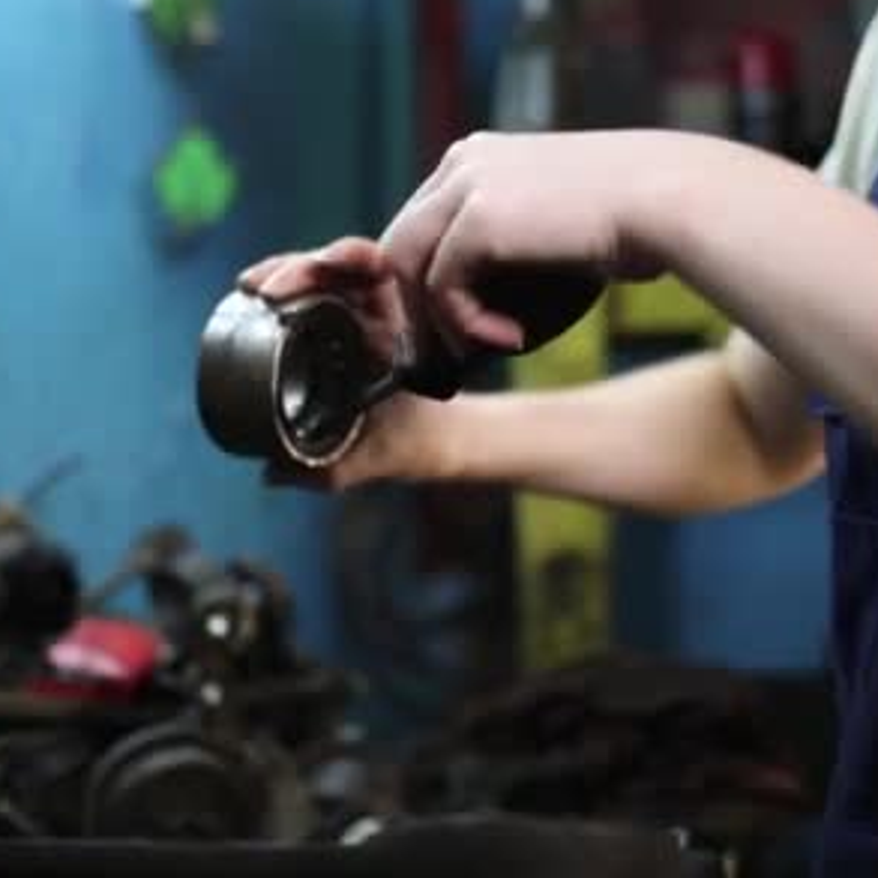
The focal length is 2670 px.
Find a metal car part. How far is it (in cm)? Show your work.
Position in the image: (286, 379)
Edge pixels: (199, 361), (367, 400)
Apparent span = √((367 − 199)² + (400 − 361)²) = 172 px
Physical span ≈ 9.2 cm
Depth = focal length × physical span / apparent span = 2670 × 9.2 / 172 = 142.8 cm
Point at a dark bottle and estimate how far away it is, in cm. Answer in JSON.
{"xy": [543, 49], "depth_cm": 280.3}
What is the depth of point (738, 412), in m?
1.68
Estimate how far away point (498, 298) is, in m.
1.32
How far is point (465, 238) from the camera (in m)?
1.28
